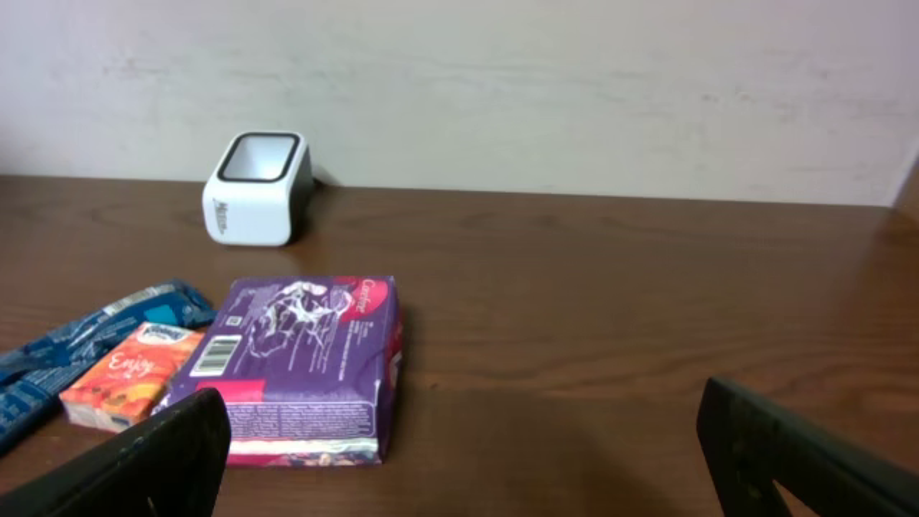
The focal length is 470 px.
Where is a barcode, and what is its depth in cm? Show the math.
Location: (211, 364)
Opposite edges: (204, 375), (228, 336)
Apparent size = √((228 − 204)² + (375 − 336)²) = 46 px
Real size ≈ 2.7 cm
Depth = focal length × real size / apparent size = 470 × 2.7 / 46 = 27.6 cm
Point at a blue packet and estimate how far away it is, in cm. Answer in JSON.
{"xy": [43, 366], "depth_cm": 29.4}
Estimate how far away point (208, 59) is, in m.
0.536
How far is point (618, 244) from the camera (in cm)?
49.7
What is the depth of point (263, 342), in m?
0.273
